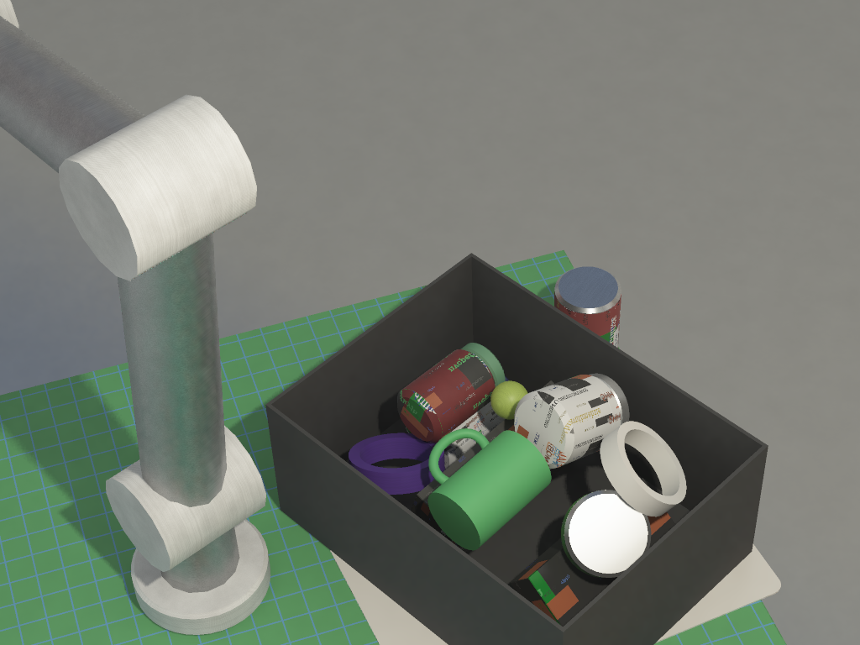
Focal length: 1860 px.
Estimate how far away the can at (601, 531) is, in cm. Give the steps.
Real span ≈ 8.1 cm
Edges: (573, 503), (633, 563)
Span in the image = √((633 − 573)² + (563 − 503)²) = 85 px
Depth = focal length × real span ÷ span in the image = 1860 × 8.1 ÷ 85 = 177.2 cm
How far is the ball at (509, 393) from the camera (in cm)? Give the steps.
Real span ≈ 3.8 cm
Edges: (497, 414), (516, 382)
Span in the image = √((516 − 497)² + (414 − 382)²) = 37 px
Depth = focal length × real span ÷ span in the image = 1860 × 3.8 ÷ 37 = 191.0 cm
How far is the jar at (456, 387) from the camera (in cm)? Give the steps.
Real span ≈ 11.9 cm
Edges: (405, 426), (496, 358)
Span in the image = √((496 − 405)² + (426 − 358)²) = 114 px
Depth = focal length × real span ÷ span in the image = 1860 × 11.9 ÷ 114 = 194.2 cm
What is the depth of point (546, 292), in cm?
221.5
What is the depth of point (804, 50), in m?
3.76
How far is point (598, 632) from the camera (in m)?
1.74
